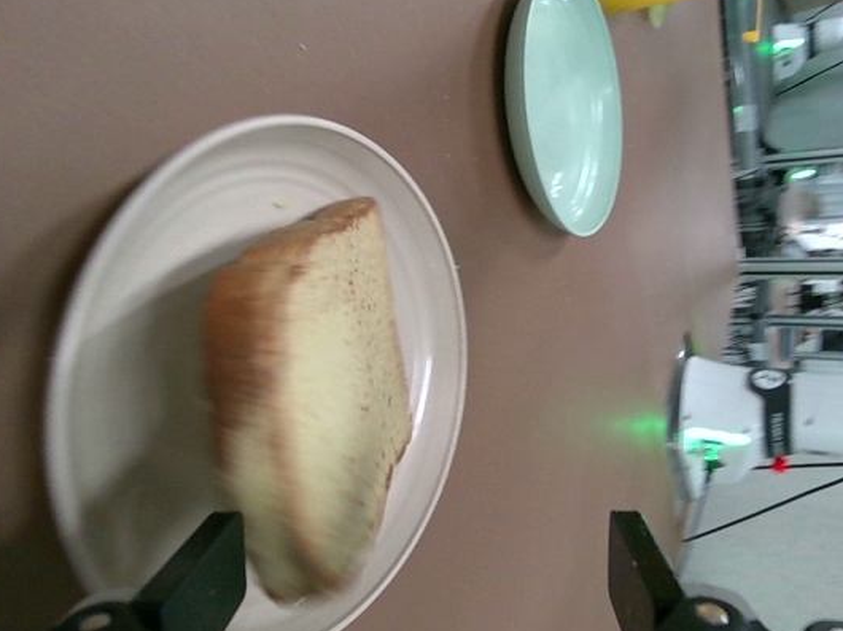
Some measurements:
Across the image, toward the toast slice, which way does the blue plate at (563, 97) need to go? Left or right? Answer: left
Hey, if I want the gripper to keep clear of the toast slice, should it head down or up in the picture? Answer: down
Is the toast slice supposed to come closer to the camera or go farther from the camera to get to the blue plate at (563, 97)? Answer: farther
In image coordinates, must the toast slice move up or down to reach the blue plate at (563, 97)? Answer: up
